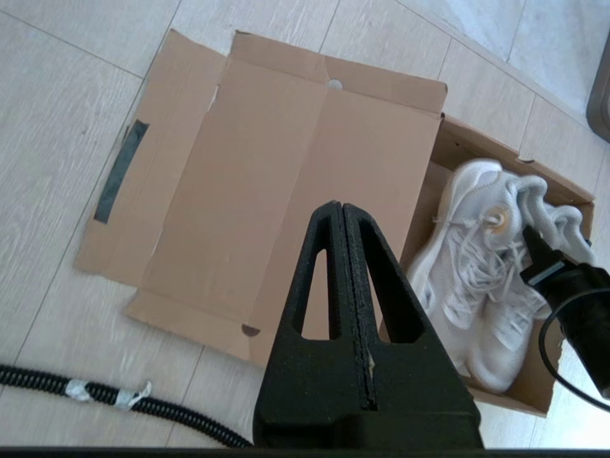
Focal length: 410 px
Along the viewing direction, how far away is the lid seen at (x=280, y=159)? I need it in cm.
54.5 cm
Estimate the camera's range to the shoes seen at (x=471, y=267). I need it in cm.
59.1 cm
What's the distance from my viewpoint to the surface at (x=134, y=182)? I need it in cm.
54.4 cm
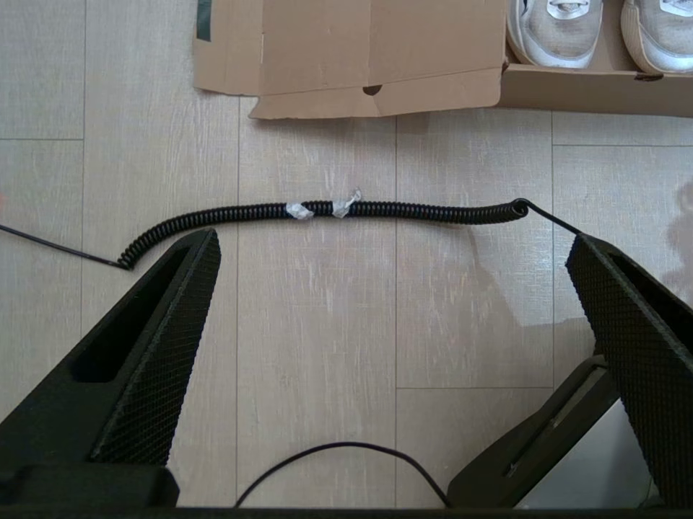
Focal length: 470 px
Along the viewing direction, how far away is the box seen at (x=616, y=90)? I need it in cm.
54.3 cm
Estimate the camera's range to the surface at (x=268, y=228). I need it in cm.
63.1 cm
What's the distance from my viewpoint to the surface at (x=33, y=102)? I need it in cm.
64.3 cm
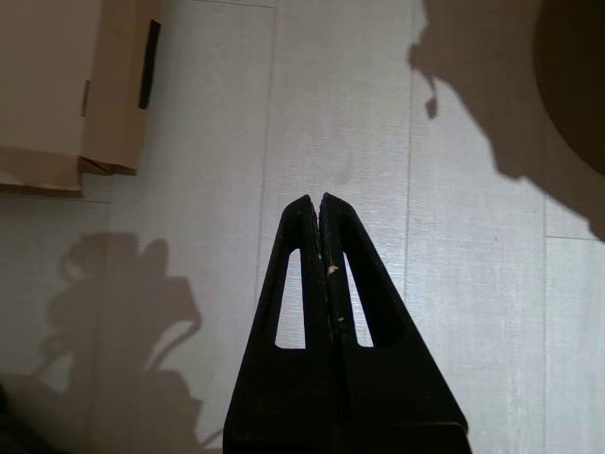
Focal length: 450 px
Along the viewing direction, how far away is the dark tape strip seen at (x=149, y=63)? I need it in cm.
56.0 cm
Estimate the camera's range to the surface at (x=492, y=440). I need it in cm.
64.0 cm
What's the distance from my viewpoint to the surface at (x=576, y=335)? I need it in cm.
66.9 cm
